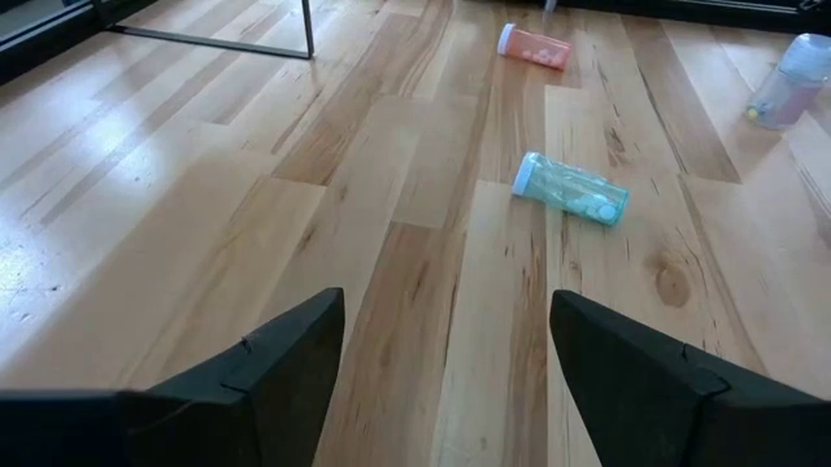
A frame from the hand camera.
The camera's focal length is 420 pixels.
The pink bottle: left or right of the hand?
right
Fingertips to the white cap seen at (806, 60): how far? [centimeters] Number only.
35.0
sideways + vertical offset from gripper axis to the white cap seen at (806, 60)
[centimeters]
right by 26.1; up by 7.2
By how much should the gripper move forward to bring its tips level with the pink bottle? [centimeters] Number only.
32.1
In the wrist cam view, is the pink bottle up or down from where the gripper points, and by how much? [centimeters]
up by 8.9
